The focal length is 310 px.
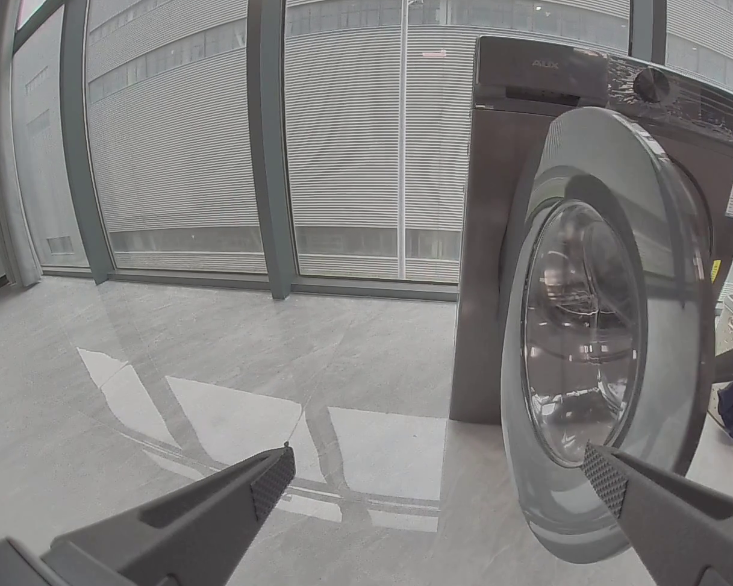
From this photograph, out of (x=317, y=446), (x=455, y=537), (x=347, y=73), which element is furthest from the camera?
(x=347, y=73)

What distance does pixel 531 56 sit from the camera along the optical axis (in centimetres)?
36.1

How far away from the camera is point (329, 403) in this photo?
0.859m

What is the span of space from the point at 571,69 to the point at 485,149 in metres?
0.191

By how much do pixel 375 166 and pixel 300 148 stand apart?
33.6cm

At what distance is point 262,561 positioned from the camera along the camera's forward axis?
1.576 ft

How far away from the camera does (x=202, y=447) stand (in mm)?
735

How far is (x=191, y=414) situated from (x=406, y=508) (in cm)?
64.8

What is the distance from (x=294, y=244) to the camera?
58.26 inches

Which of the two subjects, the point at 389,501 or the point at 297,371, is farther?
the point at 297,371

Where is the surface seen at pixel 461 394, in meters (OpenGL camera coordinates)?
(0.213, -0.237, -0.685)

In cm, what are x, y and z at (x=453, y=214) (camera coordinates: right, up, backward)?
(34.9, 32.2, -122.6)

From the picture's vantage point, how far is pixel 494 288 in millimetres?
549

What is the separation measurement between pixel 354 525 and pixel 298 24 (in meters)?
1.634

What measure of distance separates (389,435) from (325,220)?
967 millimetres

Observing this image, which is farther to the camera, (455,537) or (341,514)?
(341,514)

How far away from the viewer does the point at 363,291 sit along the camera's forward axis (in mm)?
1422

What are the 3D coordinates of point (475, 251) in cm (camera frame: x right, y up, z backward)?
(19.1, 7.5, -53.1)

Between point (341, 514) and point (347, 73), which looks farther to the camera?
point (347, 73)

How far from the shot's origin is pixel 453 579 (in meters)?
0.416

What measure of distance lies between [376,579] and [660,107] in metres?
0.938

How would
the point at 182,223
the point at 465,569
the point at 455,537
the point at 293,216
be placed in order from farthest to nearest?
the point at 182,223, the point at 293,216, the point at 455,537, the point at 465,569

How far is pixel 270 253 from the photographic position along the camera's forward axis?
1.369 metres
